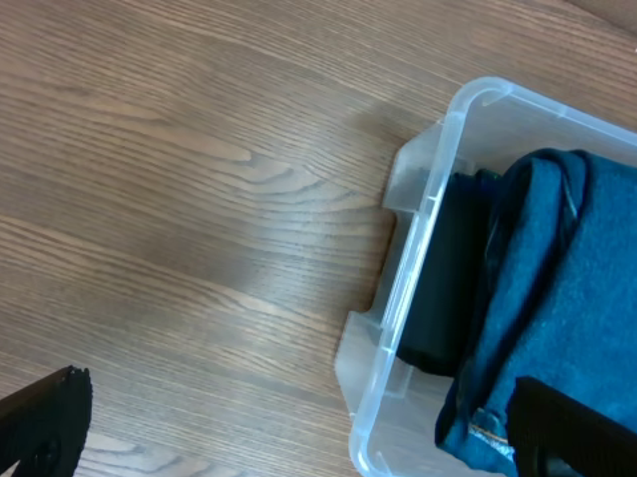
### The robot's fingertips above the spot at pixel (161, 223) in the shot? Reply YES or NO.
NO.

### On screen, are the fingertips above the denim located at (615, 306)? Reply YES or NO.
NO.

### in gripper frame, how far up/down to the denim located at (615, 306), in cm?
Shift 9.4 cm down.

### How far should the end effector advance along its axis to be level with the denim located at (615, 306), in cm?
17.0 cm from the fingertips.

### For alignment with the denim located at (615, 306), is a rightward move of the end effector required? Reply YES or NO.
YES.

